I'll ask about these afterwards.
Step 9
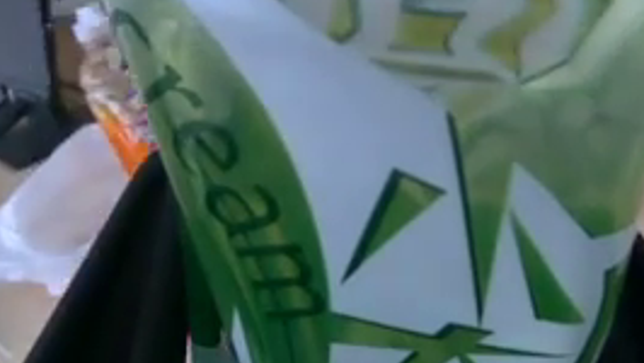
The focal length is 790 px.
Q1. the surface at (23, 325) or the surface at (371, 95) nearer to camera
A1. surface at (371, 95)

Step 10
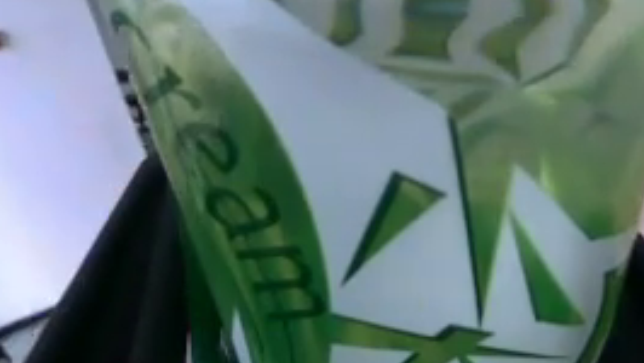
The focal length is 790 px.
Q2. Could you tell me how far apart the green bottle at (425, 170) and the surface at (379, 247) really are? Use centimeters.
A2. 0.9

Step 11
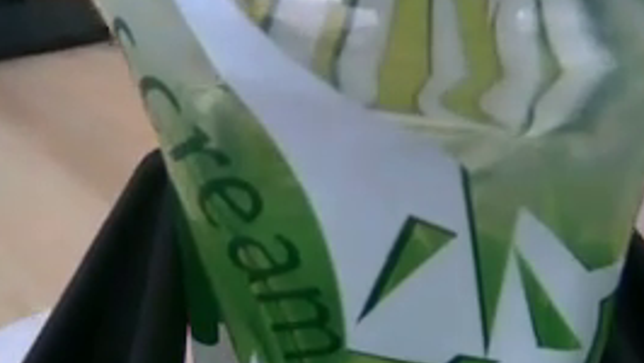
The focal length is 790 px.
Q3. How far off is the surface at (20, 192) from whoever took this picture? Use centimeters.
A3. 44.4

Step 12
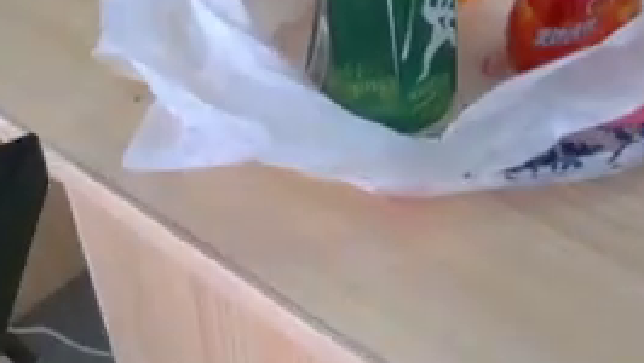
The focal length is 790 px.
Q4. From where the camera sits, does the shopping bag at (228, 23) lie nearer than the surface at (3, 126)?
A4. Yes.

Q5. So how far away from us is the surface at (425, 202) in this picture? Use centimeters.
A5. 35.9

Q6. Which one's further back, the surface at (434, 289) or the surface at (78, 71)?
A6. surface at (78, 71)

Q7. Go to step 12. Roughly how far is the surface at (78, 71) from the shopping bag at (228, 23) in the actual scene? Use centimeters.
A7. 13.8

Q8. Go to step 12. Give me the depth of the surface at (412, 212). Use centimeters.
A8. 35.4

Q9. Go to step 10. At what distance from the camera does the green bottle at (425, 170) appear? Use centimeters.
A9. 7.3

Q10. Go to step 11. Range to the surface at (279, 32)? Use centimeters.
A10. 6.6

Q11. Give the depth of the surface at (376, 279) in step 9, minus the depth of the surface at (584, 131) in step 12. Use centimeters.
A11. -25.4

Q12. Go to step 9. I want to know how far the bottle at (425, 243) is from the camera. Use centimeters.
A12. 7.5

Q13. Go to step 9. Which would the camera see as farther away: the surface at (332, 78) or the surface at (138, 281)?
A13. surface at (138, 281)

